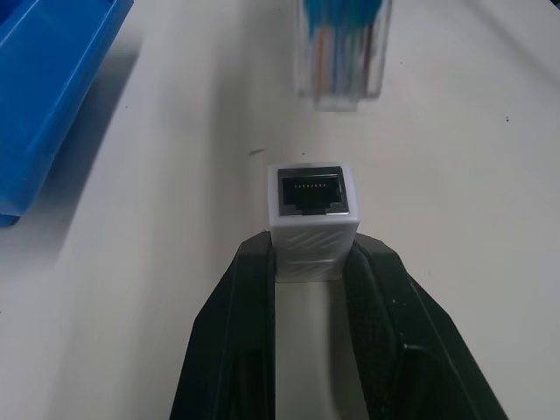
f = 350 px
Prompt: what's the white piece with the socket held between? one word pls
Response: fingers

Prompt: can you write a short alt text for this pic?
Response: a black gripper holds a small white ethernet coupler below a blurry clear and blue plug.

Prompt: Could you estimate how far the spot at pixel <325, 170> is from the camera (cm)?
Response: Somewhere near 8.4 cm.

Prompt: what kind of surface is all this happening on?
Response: a plain, light grey surface

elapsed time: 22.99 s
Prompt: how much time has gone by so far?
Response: 22.99 seconds

